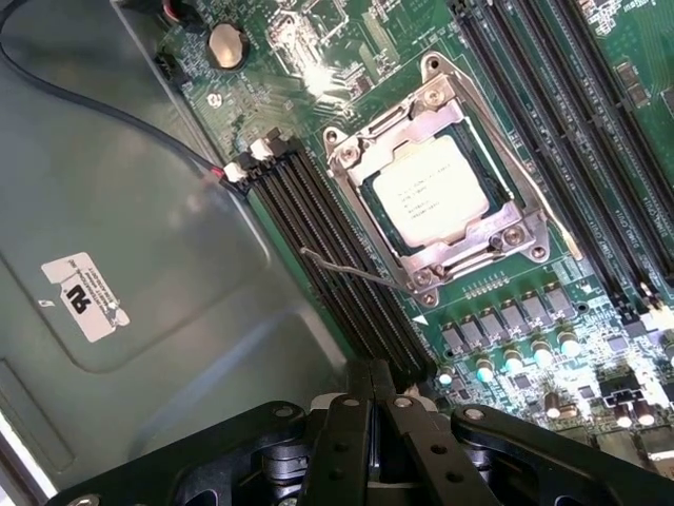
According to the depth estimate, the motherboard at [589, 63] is 0.155 metres from the camera.
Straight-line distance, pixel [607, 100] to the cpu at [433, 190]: 0.073 metres.
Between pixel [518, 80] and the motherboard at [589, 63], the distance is 0.025 metres.
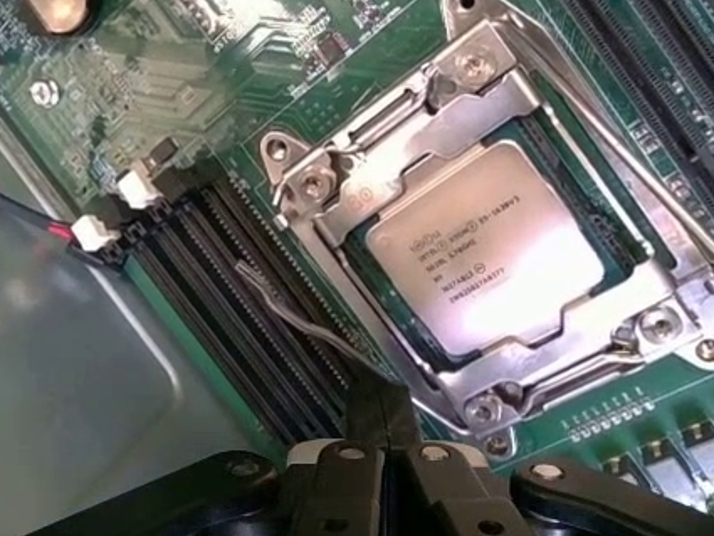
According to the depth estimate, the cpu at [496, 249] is 0.151 metres from the camera.
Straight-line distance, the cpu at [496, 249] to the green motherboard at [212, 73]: 0.082 metres.
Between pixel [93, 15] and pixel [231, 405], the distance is 0.115 metres.
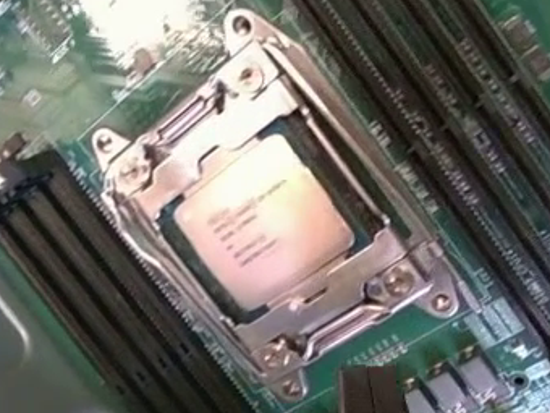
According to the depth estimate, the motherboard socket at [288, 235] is 0.180 metres from the camera.
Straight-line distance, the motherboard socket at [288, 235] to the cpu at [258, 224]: 0.009 metres.
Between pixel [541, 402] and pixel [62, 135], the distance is 0.166 metres.
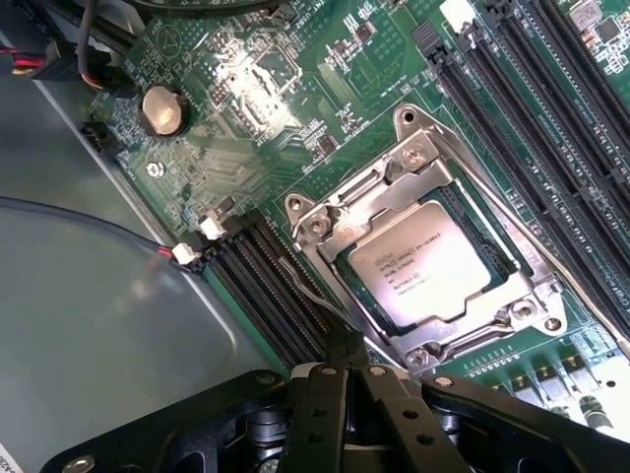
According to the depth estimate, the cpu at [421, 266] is 0.148 metres from the camera.
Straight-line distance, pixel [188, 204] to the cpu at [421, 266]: 0.110 metres.
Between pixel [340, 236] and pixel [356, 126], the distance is 0.043 metres.
